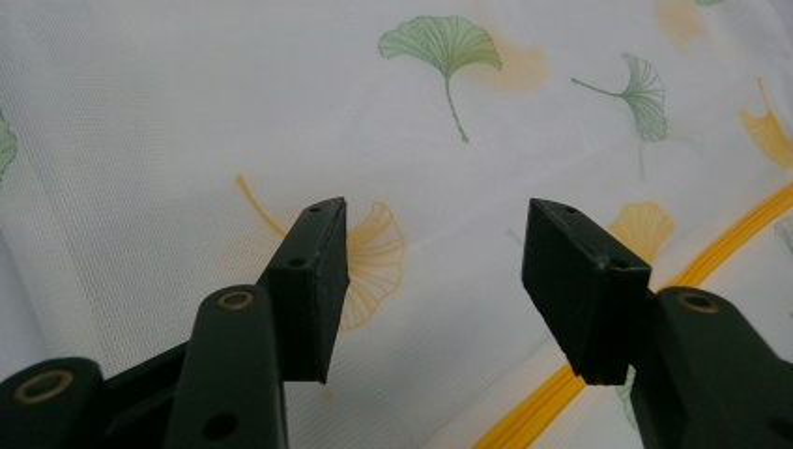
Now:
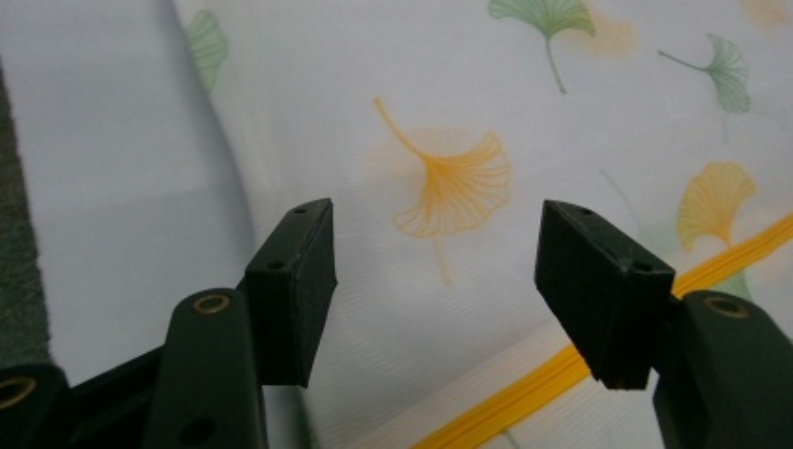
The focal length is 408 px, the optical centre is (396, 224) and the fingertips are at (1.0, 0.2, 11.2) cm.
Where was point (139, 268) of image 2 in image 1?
out of view
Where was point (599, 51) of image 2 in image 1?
[506, 85]
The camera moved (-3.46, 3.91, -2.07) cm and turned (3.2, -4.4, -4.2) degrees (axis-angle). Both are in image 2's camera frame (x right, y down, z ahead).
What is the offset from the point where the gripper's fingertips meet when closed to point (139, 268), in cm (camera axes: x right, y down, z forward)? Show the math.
In image 1: out of view, so can't triangulate
Depth: about 13.0 cm
Right of the camera = (x - centre x) * depth / focal length = (139 - 396) * 13.0 / 408 = -8.2 cm
Down from the camera = (y - centre y) * depth / focal length = (268 - 224) * 13.0 / 408 = 1.4 cm
Offset = (right, down, depth) - fingertips = (-8.2, 1.4, 13.0) - (1.0, 0.2, 11.2) = (-9.2, 1.2, 1.8) cm
Would closing now pinch that exact spot? no
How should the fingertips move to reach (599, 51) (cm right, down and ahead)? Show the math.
In image 1: (506, 85)
Lens distortion: small
Without the rotation = (506, 85) rotated by (-3.2, 4.4, 4.2) degrees = (547, 116)
Parallax in y = 116 - 51 = 65 px
Pixels from centre = 116 - 224 = -108 px
Depth = (focal length * move down - pixels from centre * move ahead) / parallax = (408 * 3.91 - (-108) * (-2.07)) / 65 = (1595.28 - 223.56) / 65 = 1371.72 / 65 = 21.1 cm
Right of the camera: about 10.6 cm
Down from the camera: about -9.1 cm
Offset = (right, down, depth) - fingertips = (10.6, -9.1, 21.1) - (1.0, 0.2, 11.2) = (9.6, -9.3, 9.9) cm
Would closing now pinch that exact spot? no
